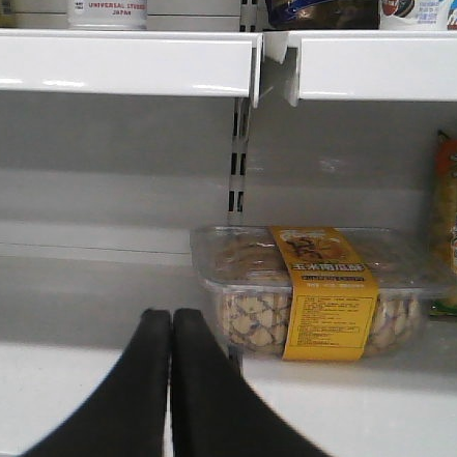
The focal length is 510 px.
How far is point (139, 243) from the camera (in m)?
0.690
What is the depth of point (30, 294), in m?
0.620
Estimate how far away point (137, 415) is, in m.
0.074
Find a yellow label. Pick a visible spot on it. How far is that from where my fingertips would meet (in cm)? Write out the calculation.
Where the fingertips would meet: pixel (172, 346), depth ≈ 12.0 cm
Yellow label: pixel (335, 287), depth ≈ 44.7 cm
Forward = object depth - fingertip depth = 44.7 - 12.0 = 32.7 cm
Right of the fingertips ≈ 14.1 cm
Down from the fingertips ≈ 3.0 cm
Straight-line distance = √(forward² + right² + down²) = √(32.7² + 14.1² + 3.0²) = 35.7 cm
